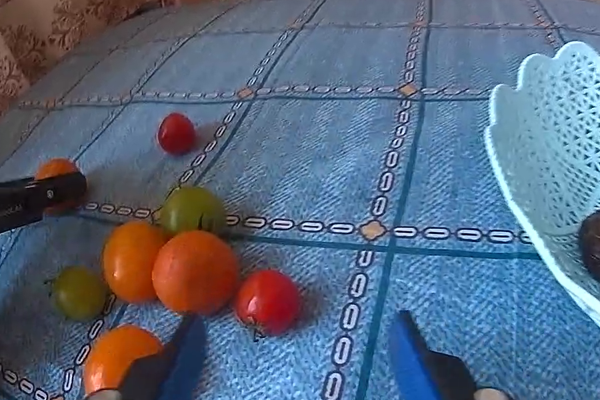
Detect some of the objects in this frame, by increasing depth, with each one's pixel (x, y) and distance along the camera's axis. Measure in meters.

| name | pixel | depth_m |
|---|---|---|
| orange fruit | [111, 355] | 0.146 |
| red tomato | [267, 302] | 0.163 |
| orange fruit | [196, 271] | 0.170 |
| orange fruit | [129, 254] | 0.186 |
| green tomato | [79, 293] | 0.188 |
| green tomato | [191, 208] | 0.200 |
| red tomato | [176, 133] | 0.270 |

